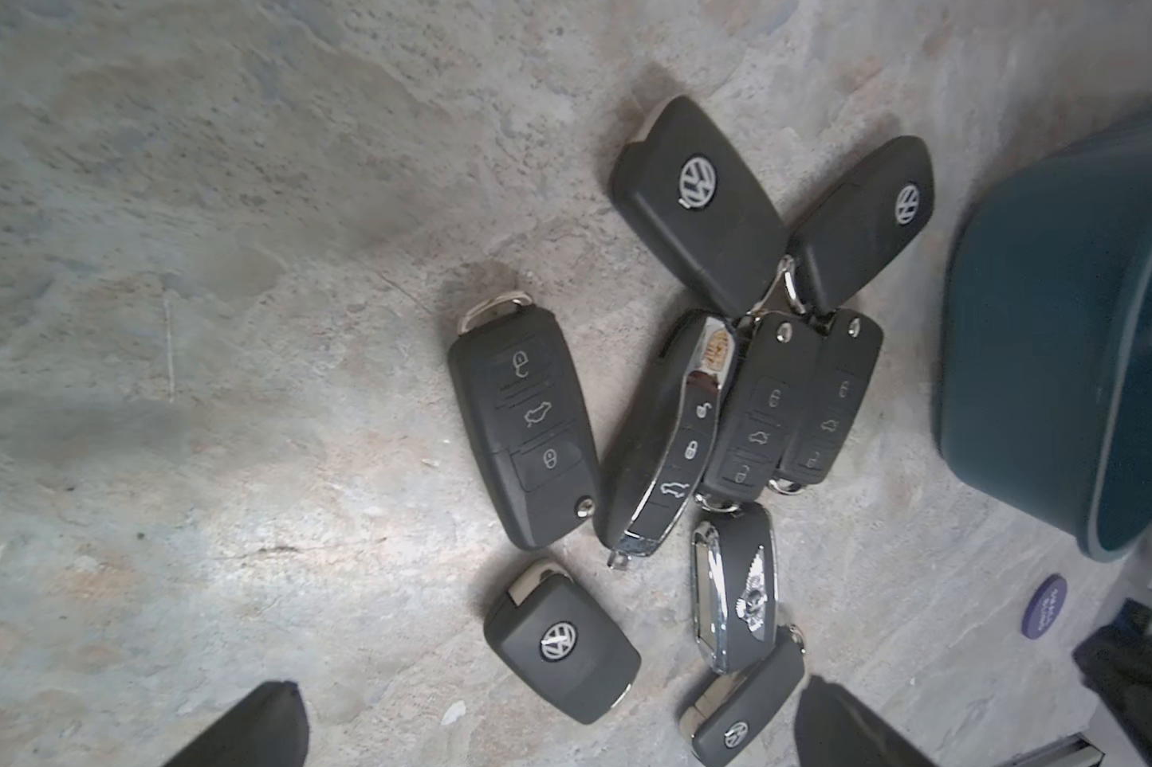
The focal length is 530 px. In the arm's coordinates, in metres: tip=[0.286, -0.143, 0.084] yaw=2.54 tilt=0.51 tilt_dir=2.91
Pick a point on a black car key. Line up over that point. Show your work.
Black car key: pixel (512, 363)
Where the gripper would land: (438, 514)
Gap right in the image ≈ 0.017 m
Gap up in the image ≈ 0.044 m
Image right, in the arm's axes = (cos(yaw), sin(yaw)) = (cos(2.54), sin(2.54)) = (-0.824, 0.566)
Image up, in the arm's axes = (-sin(yaw), cos(yaw)) = (-0.566, -0.824)
Move = gap right × image right + gap up × image up = 0.017 × (-0.824, 0.566) + 0.044 × (-0.566, -0.824) = (-0.039, -0.027) m
New position = tip + move = (0.286, -0.143) + (-0.039, -0.027) = (0.247, -0.170) m
Length of the move = √((-0.039)² + (-0.027)²) = 0.047 m
Lined up before moving (within 0.02 m)? 0.047 ≥ 0.02, so no
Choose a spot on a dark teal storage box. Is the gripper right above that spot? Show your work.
Dark teal storage box: pixel (1070, 303)
Where the gripper would land: (438, 514)
Gap right in the image ≈ 0.212 m
Gap up in the image ≈ 0.051 m
Image right, in the arm's axes = (cos(yaw), sin(yaw)) = (cos(2.54), sin(2.54)) = (-0.824, 0.566)
Image up, in the arm's axes = (-sin(yaw), cos(yaw)) = (-0.566, -0.824)
Move = gap right × image right + gap up × image up = 0.212 × (-0.824, 0.566) + 0.051 × (-0.566, -0.824) = (-0.204, 0.078) m
New position = tip + move = (0.286, -0.143) + (-0.204, 0.078) = (0.082, -0.065) m
Length of the move = √((-0.204)² + 0.078²) = 0.218 m
Lined up (within 0.02 m)? 0.218 ≥ 0.02, so no
